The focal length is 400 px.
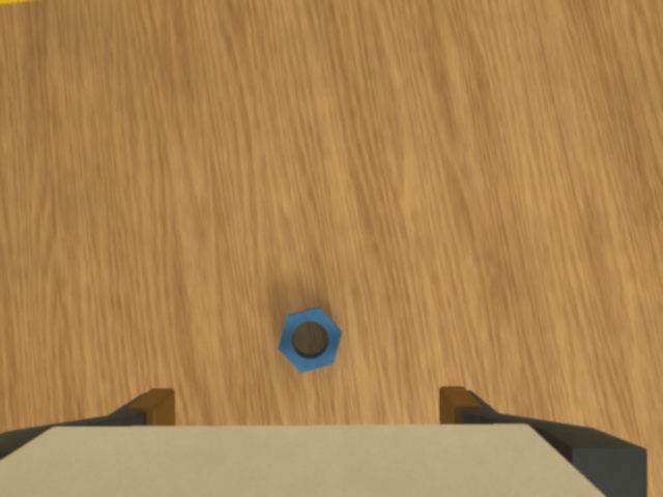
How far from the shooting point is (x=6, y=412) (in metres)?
0.229

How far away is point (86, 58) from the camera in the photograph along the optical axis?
0.252 meters

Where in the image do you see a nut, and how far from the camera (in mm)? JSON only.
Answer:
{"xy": [317, 357], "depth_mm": 224}

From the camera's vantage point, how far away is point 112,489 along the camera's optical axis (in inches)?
2.42

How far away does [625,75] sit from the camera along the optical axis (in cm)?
27.1

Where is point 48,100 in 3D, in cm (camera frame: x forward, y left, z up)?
(24.8, 17.4, 9.0)

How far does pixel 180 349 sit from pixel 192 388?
0.078ft

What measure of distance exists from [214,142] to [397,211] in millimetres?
121

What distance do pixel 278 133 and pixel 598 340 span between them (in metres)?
0.238

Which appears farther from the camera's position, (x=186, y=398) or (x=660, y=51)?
(x=660, y=51)

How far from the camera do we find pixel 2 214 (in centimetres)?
23.9

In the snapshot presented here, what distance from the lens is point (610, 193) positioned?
0.262 m

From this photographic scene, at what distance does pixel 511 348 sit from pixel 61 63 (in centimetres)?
32.8

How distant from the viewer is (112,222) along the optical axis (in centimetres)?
24.3

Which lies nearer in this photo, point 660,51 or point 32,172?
point 32,172

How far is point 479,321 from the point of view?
0.249 metres

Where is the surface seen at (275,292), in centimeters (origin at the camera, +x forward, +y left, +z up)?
(24.4, 3.4, -2.7)
